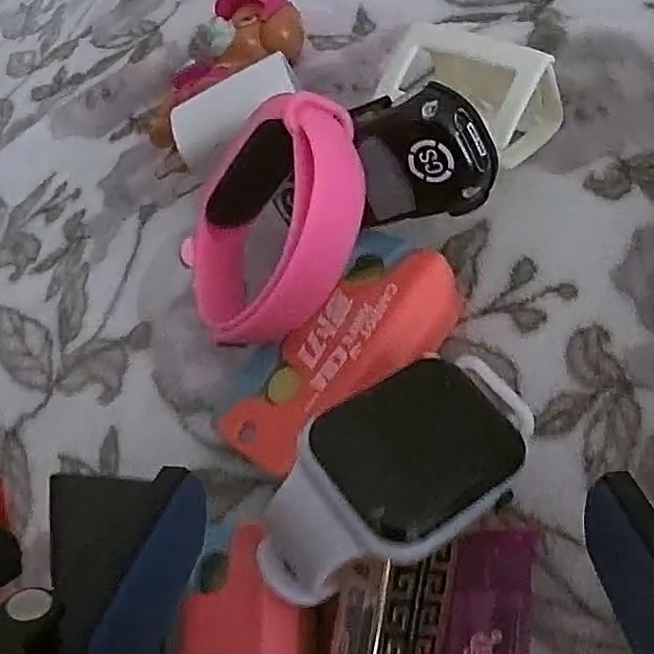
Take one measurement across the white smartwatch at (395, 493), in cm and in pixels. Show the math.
Real size ≈ 3.3 cm
Edge pixels: (344, 402), (430, 553)
Size in pixels = √((430 − 344)² + (553 − 402)²) = 174 px
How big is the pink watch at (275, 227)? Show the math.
Real size ≈ 6.4 cm
Edge pixels: (236, 344), (320, 96)
Size in pixels = √((320 − 236)² + (344 − 96)²) = 262 px
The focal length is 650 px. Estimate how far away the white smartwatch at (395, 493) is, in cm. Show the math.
Distance = focal length × real size ÷ size in pixels = 650 × 3.3 ÷ 174 = 12.3 cm
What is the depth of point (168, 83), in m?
0.277
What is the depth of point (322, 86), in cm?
23.7
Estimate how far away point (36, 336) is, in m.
0.229
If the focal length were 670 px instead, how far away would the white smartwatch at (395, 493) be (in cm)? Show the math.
Distance = focal length × real size ÷ size in pixels = 670 × 3.3 ÷ 174 = 12.7 cm
